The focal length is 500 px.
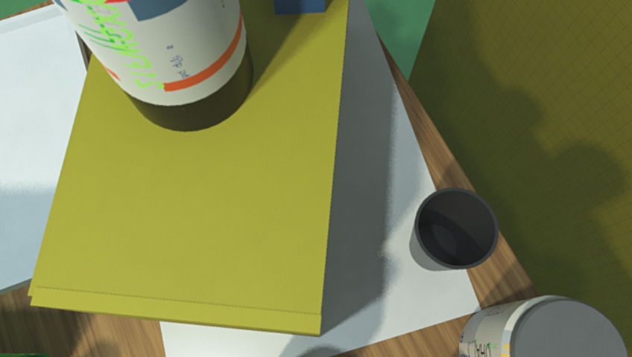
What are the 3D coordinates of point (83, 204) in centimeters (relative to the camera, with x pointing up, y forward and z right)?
(-1.7, 32.4, -14.9)

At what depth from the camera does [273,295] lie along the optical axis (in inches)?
12.03

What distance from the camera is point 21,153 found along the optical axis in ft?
1.794

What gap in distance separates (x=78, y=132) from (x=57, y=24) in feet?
1.093

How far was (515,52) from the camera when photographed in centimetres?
89.7

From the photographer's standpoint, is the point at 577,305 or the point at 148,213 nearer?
the point at 148,213

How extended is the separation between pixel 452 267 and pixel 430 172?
14.5 centimetres

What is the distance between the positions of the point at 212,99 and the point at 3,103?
38.6 cm

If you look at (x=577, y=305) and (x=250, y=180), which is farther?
(x=577, y=305)

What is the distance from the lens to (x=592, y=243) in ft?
3.064

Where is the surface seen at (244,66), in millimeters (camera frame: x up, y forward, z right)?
(71, 319, -45)

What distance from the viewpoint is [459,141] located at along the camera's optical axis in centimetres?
127.1

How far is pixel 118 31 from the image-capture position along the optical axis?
0.754ft

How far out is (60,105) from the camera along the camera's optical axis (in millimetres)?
564

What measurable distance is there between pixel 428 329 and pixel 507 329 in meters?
0.129

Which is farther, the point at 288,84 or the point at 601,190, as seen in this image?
the point at 601,190

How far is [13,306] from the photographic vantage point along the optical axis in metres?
0.500
